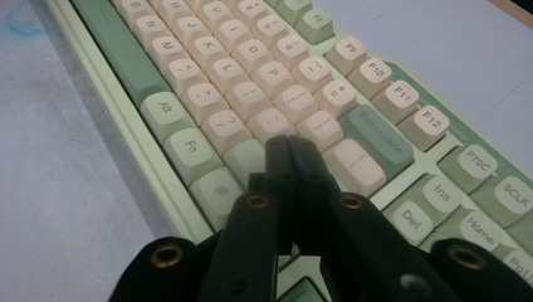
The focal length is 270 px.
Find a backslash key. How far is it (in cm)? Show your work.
Location: (355, 165)
Edges: (334, 145), (376, 190)
Apparent span = sqrt((376 - 334)^2 + (190 - 145)^2) = 62 px
True span ≈ 2.6 cm
Distance = focal length * true span / apparent span = 270 * 2.6 / 62 = 11.3 cm
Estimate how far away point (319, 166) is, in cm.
8.3
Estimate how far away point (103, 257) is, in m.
0.11
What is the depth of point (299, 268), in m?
0.10
